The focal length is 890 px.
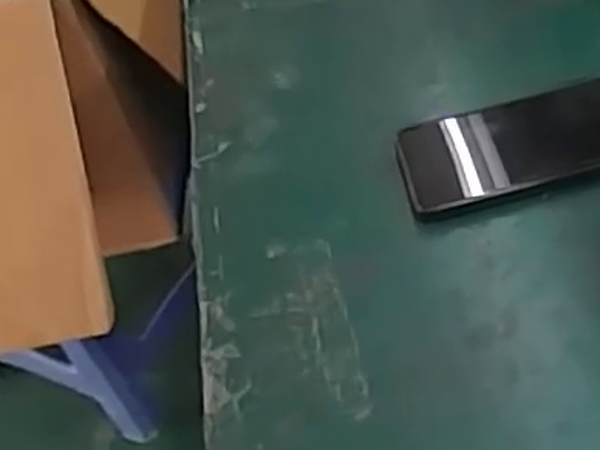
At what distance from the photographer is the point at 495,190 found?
1.762 feet

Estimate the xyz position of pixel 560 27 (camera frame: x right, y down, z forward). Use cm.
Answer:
(19.3, -14.8, 63.5)

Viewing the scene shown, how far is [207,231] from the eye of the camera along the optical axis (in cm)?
57.8

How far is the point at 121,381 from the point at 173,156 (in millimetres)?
559

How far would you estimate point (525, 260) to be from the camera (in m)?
0.517

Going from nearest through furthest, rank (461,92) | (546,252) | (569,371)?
1. (569,371)
2. (546,252)
3. (461,92)

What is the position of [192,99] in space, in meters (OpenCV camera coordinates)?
(-0.073, -0.089, 0.658)

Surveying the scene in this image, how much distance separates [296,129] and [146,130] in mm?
242

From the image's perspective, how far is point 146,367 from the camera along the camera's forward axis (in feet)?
4.333

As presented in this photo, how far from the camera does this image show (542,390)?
1.494ft

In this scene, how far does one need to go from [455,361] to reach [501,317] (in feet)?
0.126

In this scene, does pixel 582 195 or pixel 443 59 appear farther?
pixel 443 59

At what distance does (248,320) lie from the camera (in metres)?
0.530

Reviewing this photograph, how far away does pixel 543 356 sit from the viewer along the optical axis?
1.540ft

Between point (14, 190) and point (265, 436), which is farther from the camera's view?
point (14, 190)

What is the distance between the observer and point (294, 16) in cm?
70.4

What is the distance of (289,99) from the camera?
0.653 meters

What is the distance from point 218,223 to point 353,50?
17.9 cm

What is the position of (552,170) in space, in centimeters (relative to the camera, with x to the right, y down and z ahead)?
(15.7, -3.3, 53.9)

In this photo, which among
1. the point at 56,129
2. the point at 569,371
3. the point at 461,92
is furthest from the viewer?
the point at 56,129

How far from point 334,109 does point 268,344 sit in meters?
0.199

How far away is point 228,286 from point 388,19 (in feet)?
0.855
